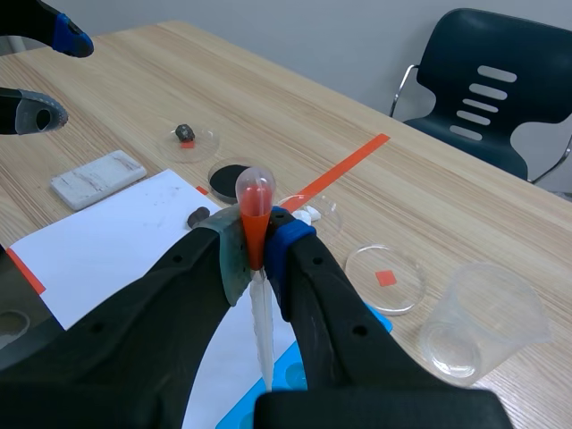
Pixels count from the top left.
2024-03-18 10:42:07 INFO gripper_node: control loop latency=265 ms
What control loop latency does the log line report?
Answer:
The log line reports a control loop latency of 265 ms.
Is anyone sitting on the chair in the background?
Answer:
No, it's empty.
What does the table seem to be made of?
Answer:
Light wood or wood laminate
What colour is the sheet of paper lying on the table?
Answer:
The sheet of paper is white.
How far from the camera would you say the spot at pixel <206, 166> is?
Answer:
roughly 50.7 centimeters
